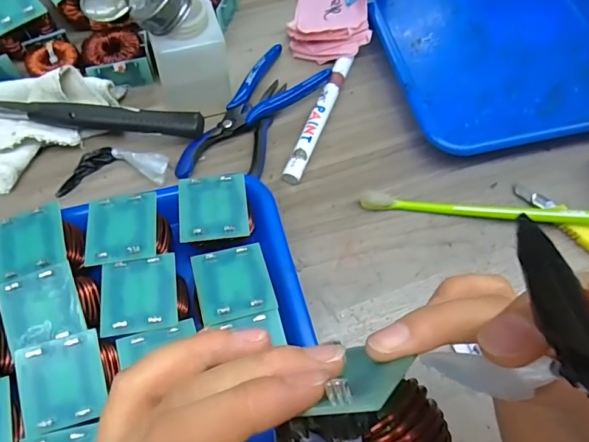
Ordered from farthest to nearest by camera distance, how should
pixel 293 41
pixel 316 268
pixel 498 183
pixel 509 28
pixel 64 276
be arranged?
pixel 509 28 → pixel 293 41 → pixel 498 183 → pixel 316 268 → pixel 64 276

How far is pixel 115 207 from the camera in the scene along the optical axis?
293 mm

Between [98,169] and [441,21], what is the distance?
1.200ft

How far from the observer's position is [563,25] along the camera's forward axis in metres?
0.479

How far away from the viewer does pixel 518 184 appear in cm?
37.6

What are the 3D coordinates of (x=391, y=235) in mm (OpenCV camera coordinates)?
(75, 11, 351)

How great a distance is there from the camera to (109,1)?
303 mm

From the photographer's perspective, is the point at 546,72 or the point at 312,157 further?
the point at 546,72

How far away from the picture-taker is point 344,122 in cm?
39.4

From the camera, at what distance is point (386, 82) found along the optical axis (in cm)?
42.0

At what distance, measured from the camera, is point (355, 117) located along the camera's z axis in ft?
1.307

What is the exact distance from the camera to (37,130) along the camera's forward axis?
344mm

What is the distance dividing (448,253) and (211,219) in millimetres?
184

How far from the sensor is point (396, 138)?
38.9 centimetres

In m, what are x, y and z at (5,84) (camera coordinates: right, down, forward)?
(-0.235, -0.111, 0.355)

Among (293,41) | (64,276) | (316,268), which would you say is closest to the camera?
(64,276)

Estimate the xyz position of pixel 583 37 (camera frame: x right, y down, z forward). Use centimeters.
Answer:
(29.7, -18.8, 46.4)

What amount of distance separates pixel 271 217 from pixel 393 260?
10.0 centimetres

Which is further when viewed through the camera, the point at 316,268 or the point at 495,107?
the point at 495,107

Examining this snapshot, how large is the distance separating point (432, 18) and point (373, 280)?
0.294 m

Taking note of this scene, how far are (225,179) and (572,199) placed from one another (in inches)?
11.50

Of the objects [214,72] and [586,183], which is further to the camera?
[586,183]

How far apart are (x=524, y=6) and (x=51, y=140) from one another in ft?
1.635
